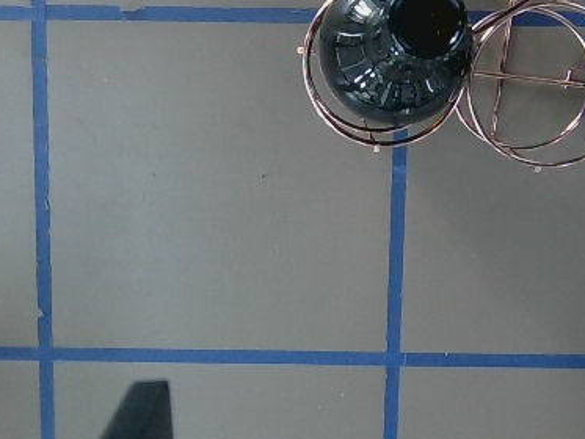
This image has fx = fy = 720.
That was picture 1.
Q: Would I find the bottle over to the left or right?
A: right
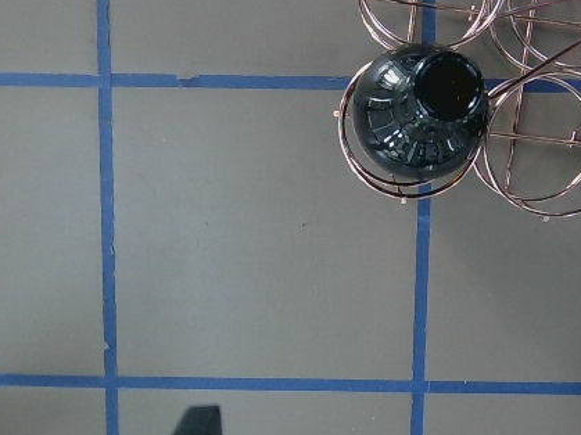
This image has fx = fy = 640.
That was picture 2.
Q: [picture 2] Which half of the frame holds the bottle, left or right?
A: right
